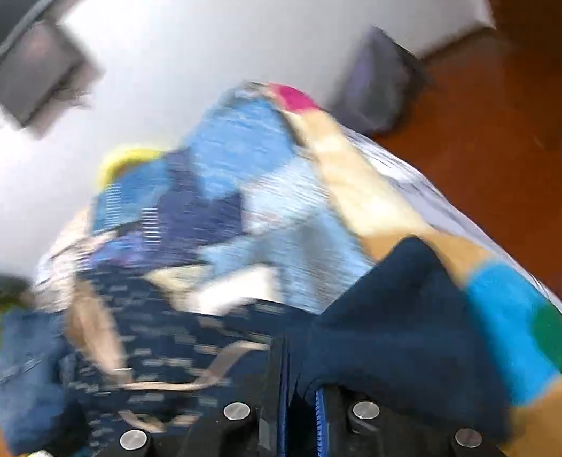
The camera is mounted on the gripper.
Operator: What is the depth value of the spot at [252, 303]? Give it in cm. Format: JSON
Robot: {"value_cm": 27.3}
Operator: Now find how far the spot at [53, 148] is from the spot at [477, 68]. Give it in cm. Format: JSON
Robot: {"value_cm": 200.9}
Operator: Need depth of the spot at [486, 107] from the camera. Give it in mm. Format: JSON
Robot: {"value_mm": 1116}
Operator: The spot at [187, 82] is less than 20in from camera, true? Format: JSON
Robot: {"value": false}
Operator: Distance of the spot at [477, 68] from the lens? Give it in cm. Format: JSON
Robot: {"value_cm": 130.5}
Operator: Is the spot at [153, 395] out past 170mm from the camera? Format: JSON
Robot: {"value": true}
